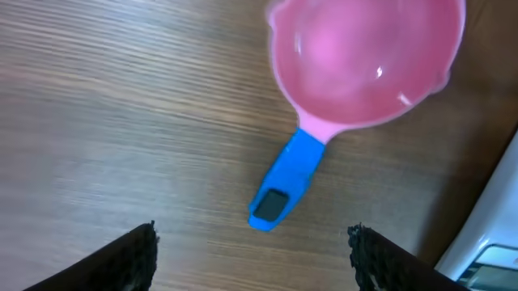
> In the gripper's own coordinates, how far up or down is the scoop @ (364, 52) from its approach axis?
Up: 5.6 centimetres.
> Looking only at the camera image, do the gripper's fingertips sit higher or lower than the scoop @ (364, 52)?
Lower.
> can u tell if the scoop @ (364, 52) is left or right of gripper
Right.
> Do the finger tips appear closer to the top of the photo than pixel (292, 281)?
Yes.
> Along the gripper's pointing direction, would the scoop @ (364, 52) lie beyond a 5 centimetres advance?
Yes.
